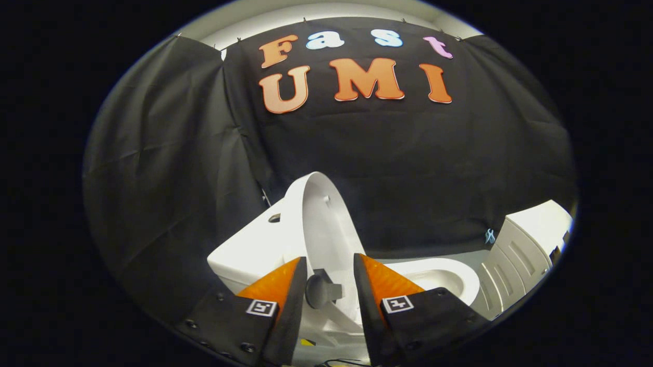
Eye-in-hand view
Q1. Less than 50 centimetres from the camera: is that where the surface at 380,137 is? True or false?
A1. False

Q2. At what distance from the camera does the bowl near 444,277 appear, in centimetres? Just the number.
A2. 46.2

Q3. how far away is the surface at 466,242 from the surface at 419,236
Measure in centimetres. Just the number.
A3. 46.7

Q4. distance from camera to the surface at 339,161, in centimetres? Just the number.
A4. 100.0

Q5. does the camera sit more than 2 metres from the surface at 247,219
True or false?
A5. False

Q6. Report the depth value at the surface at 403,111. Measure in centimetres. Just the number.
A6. 82.9

